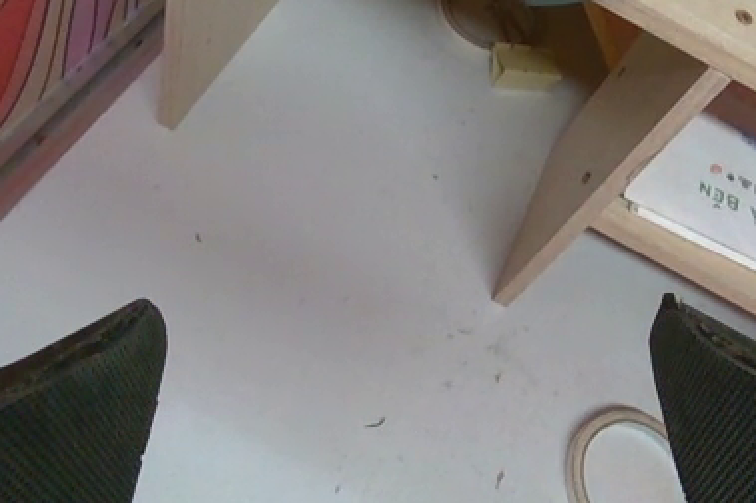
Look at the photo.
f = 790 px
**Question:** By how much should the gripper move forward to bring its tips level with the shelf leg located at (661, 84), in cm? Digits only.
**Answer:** 21.8

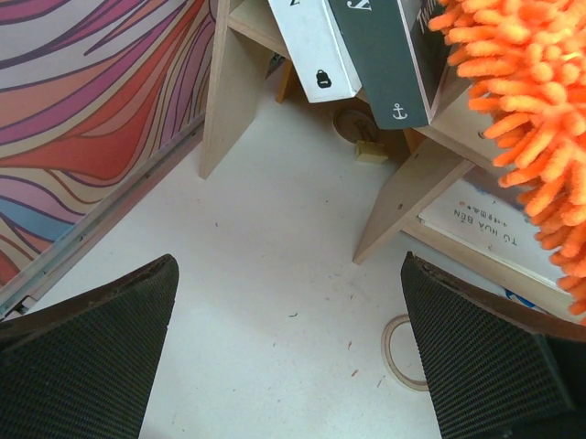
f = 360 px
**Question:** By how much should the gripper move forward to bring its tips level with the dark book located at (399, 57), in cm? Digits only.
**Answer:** 14.6

